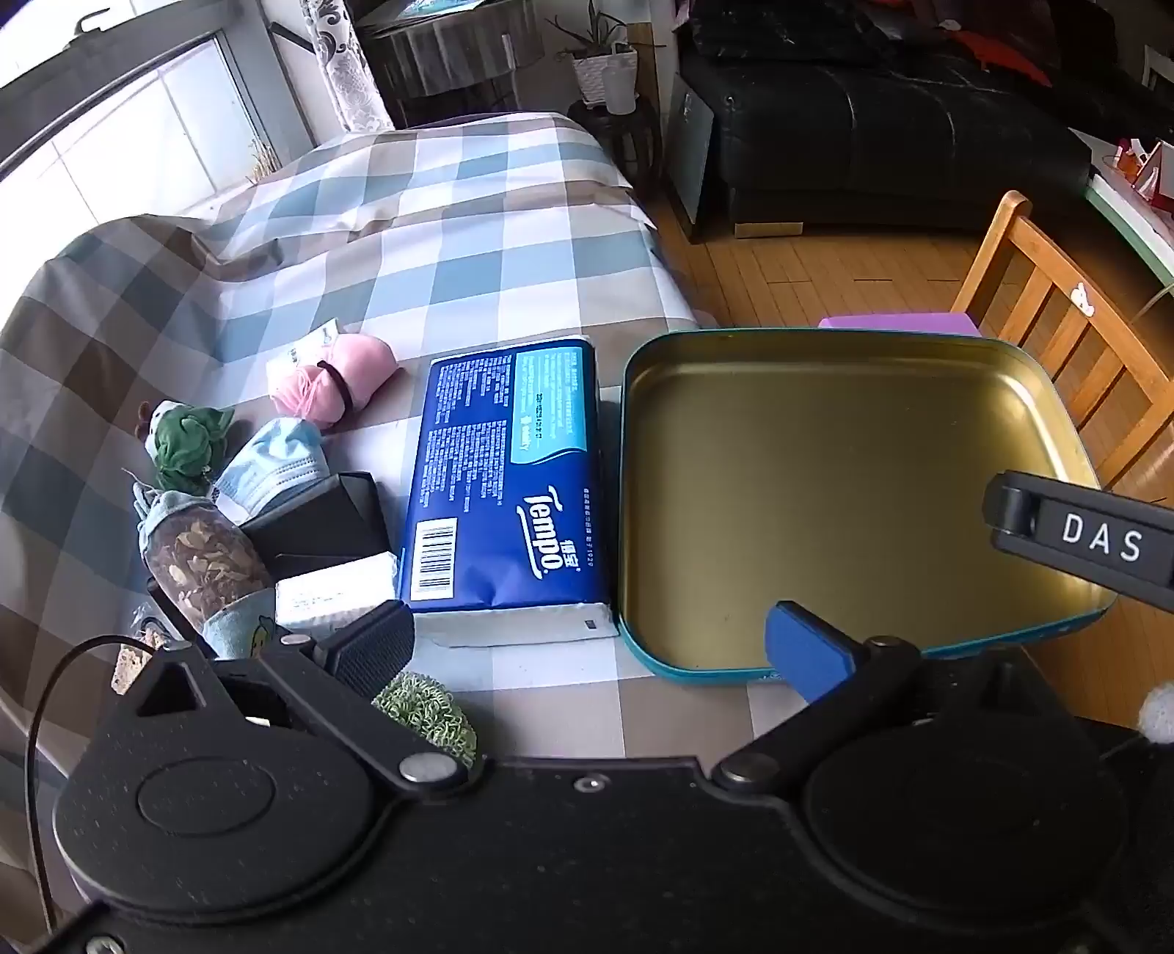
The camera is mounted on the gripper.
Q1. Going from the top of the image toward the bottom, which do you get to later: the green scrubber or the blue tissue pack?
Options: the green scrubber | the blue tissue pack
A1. the green scrubber

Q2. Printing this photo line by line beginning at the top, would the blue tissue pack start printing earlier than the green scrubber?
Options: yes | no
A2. yes

